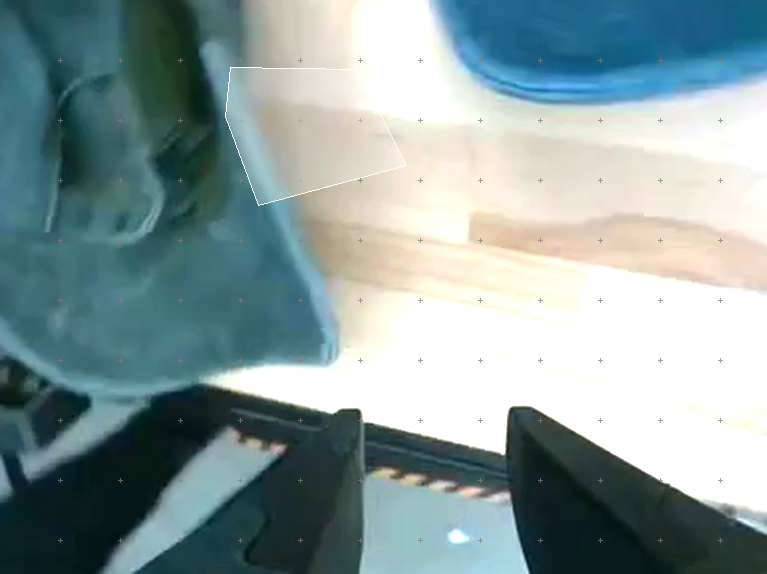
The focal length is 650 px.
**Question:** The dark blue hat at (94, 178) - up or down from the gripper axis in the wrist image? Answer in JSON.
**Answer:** {"result": "up"}

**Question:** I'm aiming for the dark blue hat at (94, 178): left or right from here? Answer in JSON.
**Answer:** {"result": "left"}

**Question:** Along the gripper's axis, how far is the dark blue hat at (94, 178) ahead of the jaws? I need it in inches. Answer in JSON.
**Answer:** {"result_in": 6.5}

